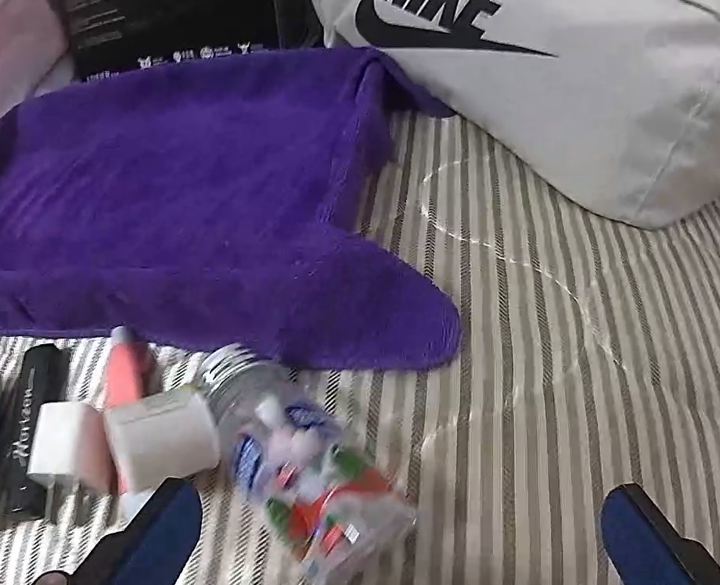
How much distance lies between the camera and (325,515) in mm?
113

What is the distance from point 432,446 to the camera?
156 mm

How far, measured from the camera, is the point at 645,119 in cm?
17.0

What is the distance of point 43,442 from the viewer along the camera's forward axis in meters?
0.142

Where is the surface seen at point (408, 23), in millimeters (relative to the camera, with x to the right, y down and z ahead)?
(24, -156, 246)

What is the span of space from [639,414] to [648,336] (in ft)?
0.127

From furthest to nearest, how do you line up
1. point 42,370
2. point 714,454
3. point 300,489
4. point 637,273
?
point 637,273, point 42,370, point 714,454, point 300,489

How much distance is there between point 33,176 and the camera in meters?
0.296

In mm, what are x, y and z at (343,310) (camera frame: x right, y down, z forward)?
(-5, 6, 165)

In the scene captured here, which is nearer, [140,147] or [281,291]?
[281,291]

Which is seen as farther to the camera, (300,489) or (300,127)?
(300,127)

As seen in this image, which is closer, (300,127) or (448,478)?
(448,478)

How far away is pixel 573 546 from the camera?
127 mm

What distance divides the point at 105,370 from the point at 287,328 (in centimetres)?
9.0

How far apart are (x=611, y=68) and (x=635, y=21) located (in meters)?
0.025

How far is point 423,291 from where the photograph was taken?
0.175 metres

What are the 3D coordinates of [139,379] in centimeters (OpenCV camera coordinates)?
(-8.7, 3.2, 17.3)

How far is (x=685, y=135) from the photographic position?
16.4cm

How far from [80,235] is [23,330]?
0.067 meters

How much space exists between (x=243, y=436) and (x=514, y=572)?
9.3 cm

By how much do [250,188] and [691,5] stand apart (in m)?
0.226

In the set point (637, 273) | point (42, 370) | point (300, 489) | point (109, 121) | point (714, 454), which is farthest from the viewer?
point (109, 121)

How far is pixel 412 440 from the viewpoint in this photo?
15.8 centimetres
